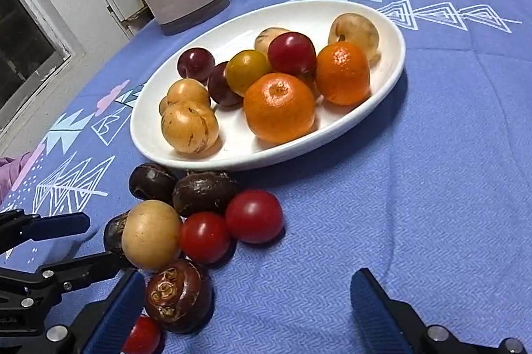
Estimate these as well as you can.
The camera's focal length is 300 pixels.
Relative to the photo, should the white oval plate @ (x=236, y=141) be pushed down or up so it arrives at the red tomato @ (x=252, y=215)? Return JSON.
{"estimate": "down"}

Is the gripper opening of 20 mm wide enough to fit around the red tomato @ (x=252, y=215)? Return JSON.
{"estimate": false}

